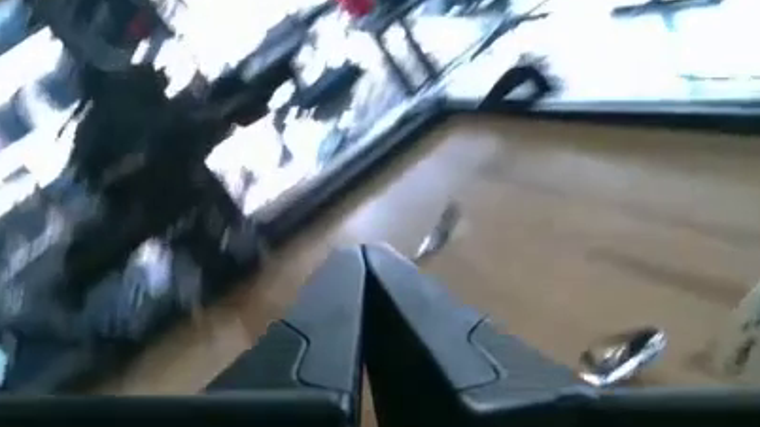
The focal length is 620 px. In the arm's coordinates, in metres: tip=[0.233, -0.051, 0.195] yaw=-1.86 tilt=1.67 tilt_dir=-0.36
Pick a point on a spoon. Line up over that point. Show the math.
Spoon: pixel (622, 352)
Going straight down, the gripper lands: below the picture
Gap right in the picture ~ 0.056 m
Gap up in the picture ~ 0.189 m
Picture right, in the arm's axes = (cos(yaw), sin(yaw)) = (cos(-1.86), sin(-1.86)) = (-0.285, -0.958)
Picture up, in the arm's axes = (-sin(yaw), cos(yaw)) = (0.958, -0.285)
Move = gap right * picture right + gap up * picture up = 0.056 * (-0.285, -0.958) + 0.189 * (0.958, -0.285) = (0.165, -0.108) m
New position = tip + move = (0.233, -0.051) + (0.165, -0.108) = (0.398, -0.159) m
Length of the move = sqrt(0.165**2 + (-0.108)**2) = 0.197 m
Already lined up (within 0.02 m)? 0.197 >= 0.02, so no
